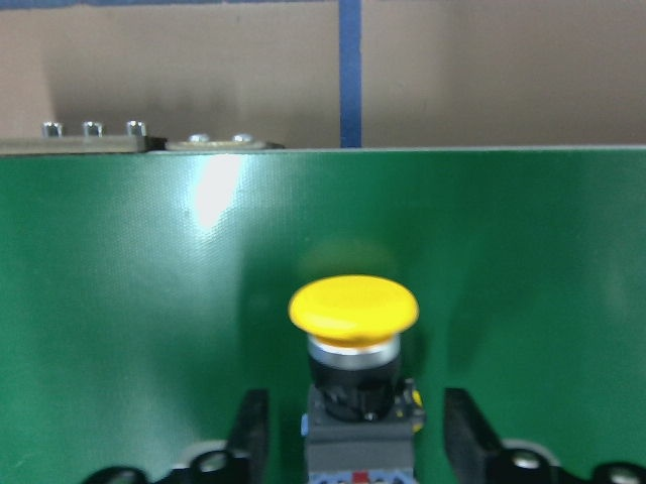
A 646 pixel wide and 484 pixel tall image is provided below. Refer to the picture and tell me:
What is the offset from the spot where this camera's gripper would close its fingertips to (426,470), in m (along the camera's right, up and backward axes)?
(0.026, -0.030, -0.019)

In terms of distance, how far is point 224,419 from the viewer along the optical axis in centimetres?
17.6

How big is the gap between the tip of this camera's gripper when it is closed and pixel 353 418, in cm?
1.9

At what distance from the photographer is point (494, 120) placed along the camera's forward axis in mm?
220

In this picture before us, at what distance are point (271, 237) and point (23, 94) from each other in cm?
15.1

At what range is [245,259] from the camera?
0.164m

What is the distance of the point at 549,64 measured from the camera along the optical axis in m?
0.215

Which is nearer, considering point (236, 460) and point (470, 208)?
point (236, 460)

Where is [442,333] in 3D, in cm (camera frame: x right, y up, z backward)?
(4.2, -3.2, -16.9)

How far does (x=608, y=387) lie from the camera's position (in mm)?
173

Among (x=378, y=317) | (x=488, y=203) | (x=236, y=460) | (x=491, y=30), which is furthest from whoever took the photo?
(x=491, y=30)

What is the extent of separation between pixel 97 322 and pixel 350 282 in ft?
0.304

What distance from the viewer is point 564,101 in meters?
0.218

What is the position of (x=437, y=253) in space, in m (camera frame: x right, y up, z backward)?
(0.039, -0.003, -0.163)

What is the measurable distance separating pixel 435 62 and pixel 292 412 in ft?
0.540

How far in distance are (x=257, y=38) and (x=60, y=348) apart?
0.153m

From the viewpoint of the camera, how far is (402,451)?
141mm

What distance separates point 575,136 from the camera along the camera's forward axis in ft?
0.728

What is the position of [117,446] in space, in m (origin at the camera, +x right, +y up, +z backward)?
(-0.079, -0.077, -0.178)

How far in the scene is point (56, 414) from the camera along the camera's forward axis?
17.5 cm

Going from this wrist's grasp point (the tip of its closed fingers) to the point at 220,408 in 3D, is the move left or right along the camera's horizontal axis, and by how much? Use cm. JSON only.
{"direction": "left", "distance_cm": 5.2}

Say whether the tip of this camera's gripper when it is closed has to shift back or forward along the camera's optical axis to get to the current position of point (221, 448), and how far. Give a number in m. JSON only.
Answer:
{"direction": "back", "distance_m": 0.043}

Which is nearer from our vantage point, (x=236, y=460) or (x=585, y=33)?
(x=236, y=460)

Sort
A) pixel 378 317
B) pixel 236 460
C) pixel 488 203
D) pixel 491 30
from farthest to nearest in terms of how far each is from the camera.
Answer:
pixel 491 30, pixel 488 203, pixel 378 317, pixel 236 460

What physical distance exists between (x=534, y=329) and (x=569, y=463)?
2.27 inches

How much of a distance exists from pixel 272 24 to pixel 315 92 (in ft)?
0.115

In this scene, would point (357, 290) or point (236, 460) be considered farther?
point (357, 290)
